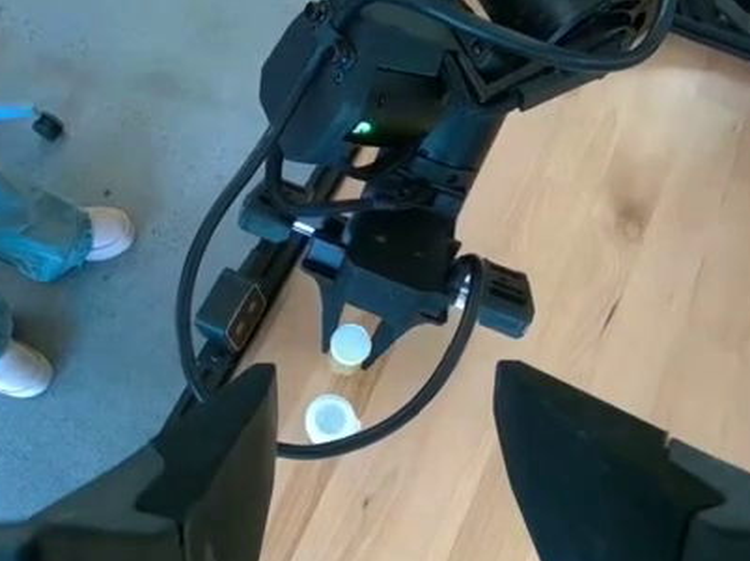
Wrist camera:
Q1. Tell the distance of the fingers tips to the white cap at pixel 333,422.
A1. It's 27.5 cm.

